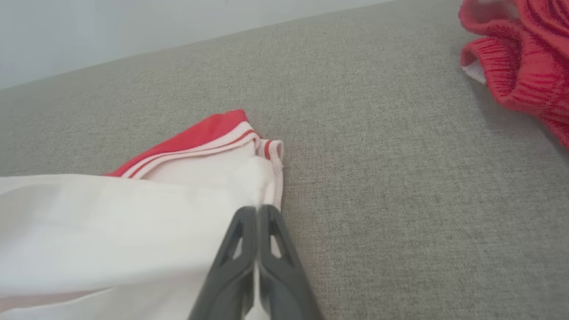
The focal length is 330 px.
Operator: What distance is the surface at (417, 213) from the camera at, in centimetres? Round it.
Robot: 14
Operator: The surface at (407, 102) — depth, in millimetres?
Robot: 192
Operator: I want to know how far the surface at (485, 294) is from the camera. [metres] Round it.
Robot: 0.12
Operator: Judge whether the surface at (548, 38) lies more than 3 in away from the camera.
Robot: Yep
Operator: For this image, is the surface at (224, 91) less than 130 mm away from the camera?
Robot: Nope
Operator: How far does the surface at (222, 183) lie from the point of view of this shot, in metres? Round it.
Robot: 0.15
